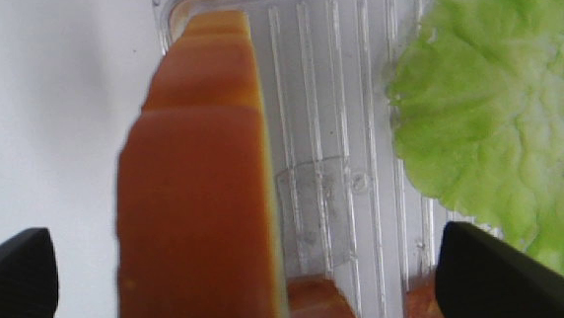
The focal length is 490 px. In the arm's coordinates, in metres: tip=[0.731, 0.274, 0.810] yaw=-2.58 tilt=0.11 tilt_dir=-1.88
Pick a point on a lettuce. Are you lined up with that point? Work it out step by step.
Lettuce: at (475, 89)
Spot straight below the gripper: (226, 154)
Gap right in the image ~ 0.089 m
Gap up in the image ~ 0.030 m
Image right, in the arm's axes = (cos(yaw), sin(yaw)) = (cos(-2.58), sin(-2.58)) = (-0.846, -0.533)
Image up, in the arm's axes = (-sin(yaw), cos(yaw)) = (0.533, -0.846)
Move = gap right * image right + gap up * image up = 0.089 * (-0.846, -0.533) + 0.030 * (0.533, -0.846) = (-0.059, -0.073) m
New position = tip + move = (0.731, 0.274) + (-0.059, -0.073) = (0.672, 0.201) m
Distance to move = sqrt((-0.059)**2 + (-0.073)**2) = 0.094 m
Lined up (within 0.02 m)? 0.094 >= 0.02, so no
